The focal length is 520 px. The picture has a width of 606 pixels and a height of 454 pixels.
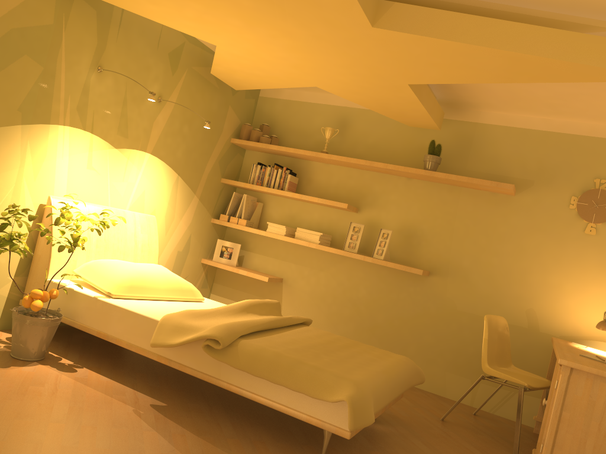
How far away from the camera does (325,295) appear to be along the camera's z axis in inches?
190

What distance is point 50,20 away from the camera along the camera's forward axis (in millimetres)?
3152

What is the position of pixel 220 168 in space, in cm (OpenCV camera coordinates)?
(-79, -56, 503)

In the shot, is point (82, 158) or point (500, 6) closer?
point (500, 6)

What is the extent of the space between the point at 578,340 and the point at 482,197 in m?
1.32

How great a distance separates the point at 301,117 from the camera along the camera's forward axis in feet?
16.9

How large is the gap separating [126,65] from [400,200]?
2.48 m

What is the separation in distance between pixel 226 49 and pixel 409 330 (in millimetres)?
2700

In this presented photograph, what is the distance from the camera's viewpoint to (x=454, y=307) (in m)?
4.36

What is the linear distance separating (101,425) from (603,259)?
3.61 meters

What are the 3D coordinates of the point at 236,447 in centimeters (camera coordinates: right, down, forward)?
(-31, 102, 242)

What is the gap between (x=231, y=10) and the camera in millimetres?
2942

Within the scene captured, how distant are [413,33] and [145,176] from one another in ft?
7.89

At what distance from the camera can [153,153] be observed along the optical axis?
4178mm

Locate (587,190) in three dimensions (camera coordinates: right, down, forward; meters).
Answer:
(2.20, -0.29, 4.06)

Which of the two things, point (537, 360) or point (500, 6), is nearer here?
point (500, 6)

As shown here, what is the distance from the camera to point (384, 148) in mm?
4757

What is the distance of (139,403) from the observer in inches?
105

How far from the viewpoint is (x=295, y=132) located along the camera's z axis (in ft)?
16.9

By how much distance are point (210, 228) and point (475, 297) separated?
251 centimetres

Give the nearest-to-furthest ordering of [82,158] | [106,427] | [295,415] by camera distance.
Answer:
[106,427]
[295,415]
[82,158]

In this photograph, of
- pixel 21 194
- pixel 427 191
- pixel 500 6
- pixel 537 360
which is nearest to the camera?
pixel 500 6
